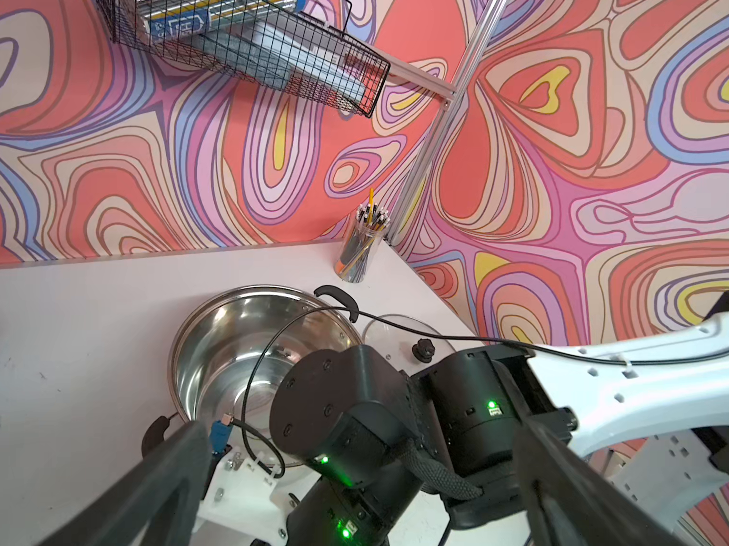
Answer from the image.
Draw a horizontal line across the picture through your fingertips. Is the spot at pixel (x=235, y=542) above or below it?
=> The spot at pixel (x=235, y=542) appears below the fingertips in the picture.
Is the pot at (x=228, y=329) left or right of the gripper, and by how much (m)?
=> Best guess: 0.200 m to the left.
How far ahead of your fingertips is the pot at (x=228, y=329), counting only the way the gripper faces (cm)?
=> Around 32.3 cm forward.
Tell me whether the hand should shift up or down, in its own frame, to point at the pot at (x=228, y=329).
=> Shift down.
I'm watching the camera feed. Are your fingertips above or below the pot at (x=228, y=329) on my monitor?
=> In the photo, the fingertips are below the pot at (x=228, y=329).
